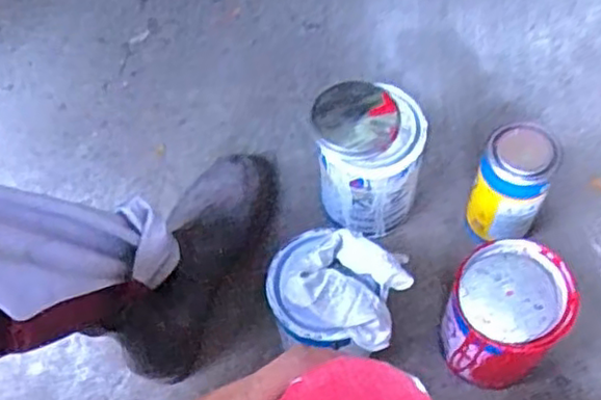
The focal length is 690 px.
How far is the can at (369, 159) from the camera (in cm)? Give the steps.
Edges: (369, 81), (369, 238)
Physical size ~ 16.4 cm
Apparent size = 238 - 81 = 157 px
Depth = focal length * physical size / apparent size = 690 * 16.4 / 157 = 72.1 cm
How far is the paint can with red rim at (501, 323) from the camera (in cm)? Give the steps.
Edges: (505, 239), (505, 388)
Physical size ~ 13.9 cm
Apparent size = 388 - 239 = 149 px
Depth = focal length * physical size / apparent size = 690 * 13.9 / 149 = 64.4 cm
